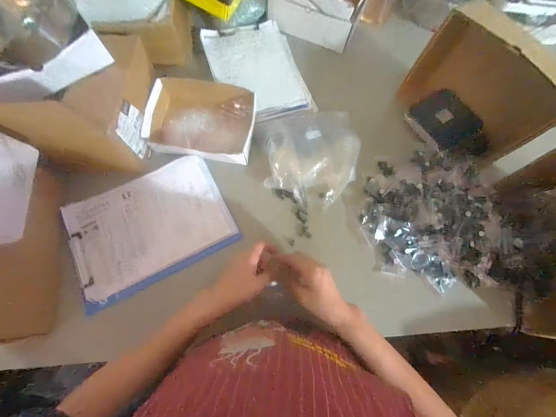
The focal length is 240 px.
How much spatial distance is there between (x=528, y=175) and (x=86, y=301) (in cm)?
88.4

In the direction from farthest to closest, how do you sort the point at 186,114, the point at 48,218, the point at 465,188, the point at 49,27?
1. the point at 186,114
2. the point at 465,188
3. the point at 48,218
4. the point at 49,27

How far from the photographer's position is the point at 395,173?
1.825 ft

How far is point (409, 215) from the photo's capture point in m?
0.50

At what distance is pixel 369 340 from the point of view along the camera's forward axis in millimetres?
360

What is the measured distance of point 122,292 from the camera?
461 millimetres

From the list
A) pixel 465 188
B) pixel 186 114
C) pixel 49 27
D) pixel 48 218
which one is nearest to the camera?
pixel 49 27

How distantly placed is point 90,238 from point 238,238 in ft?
0.95

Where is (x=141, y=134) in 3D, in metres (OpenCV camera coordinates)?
(-0.288, -0.156, 0.513)

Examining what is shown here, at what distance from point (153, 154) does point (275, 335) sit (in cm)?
48.9

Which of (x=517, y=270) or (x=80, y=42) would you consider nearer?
(x=80, y=42)

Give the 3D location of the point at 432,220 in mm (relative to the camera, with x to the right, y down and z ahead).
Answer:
(300, 23, 473)

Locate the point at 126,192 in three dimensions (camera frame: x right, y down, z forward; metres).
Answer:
(-0.331, -0.034, 0.528)

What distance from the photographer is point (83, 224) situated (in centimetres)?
48.7

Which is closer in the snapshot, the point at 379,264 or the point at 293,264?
the point at 293,264

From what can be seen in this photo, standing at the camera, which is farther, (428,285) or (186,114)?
(186,114)

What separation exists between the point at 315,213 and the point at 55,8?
56.9 cm

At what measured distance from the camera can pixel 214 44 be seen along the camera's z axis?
2.162ft

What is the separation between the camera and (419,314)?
479mm

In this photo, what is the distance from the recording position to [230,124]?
0.58 meters

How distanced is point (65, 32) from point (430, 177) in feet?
2.43

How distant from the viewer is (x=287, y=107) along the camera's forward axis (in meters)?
0.61

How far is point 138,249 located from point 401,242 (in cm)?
53.5
